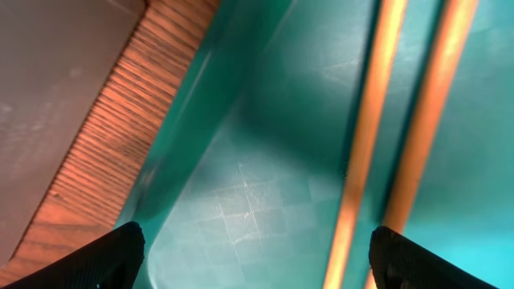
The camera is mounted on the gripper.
What's the offset between my fingertips and the teal tray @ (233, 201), per axis of my own frame? Roughly 0.009m left, 0.004m up and 0.016m forward.
